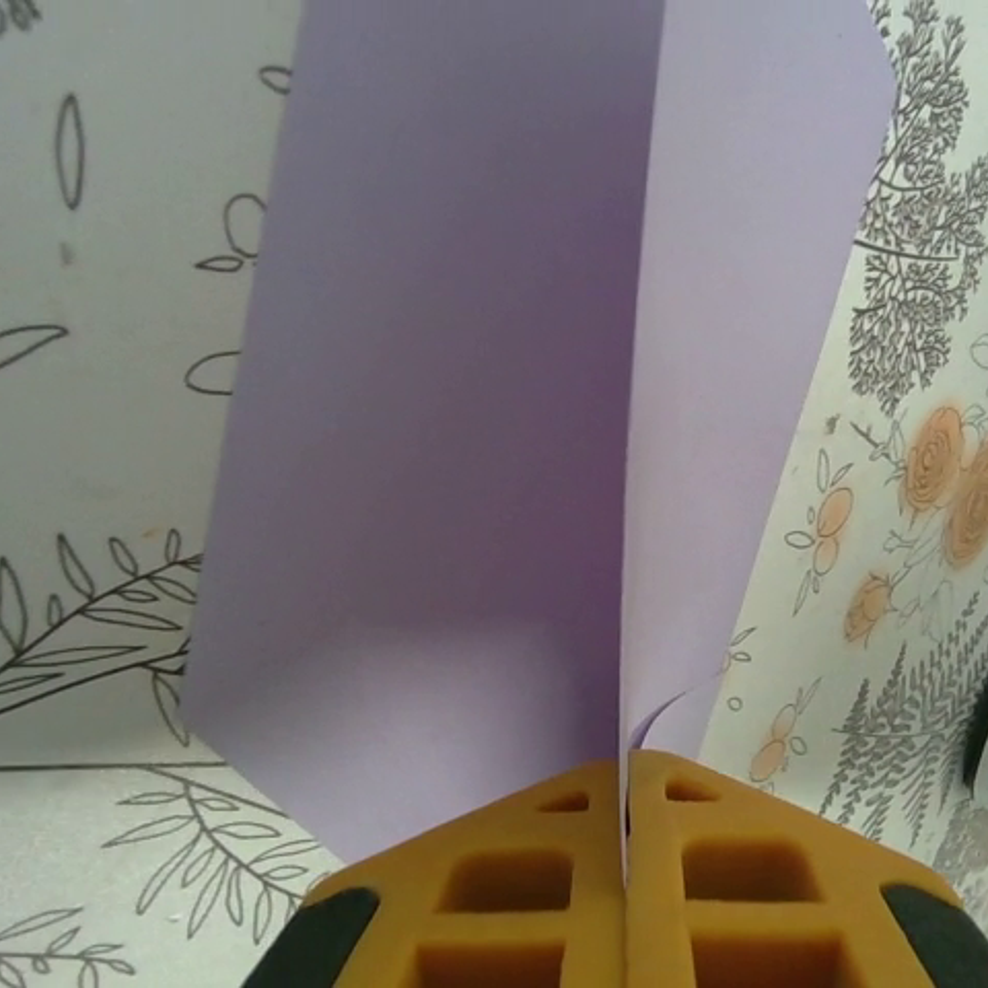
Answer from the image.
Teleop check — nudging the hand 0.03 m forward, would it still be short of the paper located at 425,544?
no
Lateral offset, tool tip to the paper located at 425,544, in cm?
left: 2.5
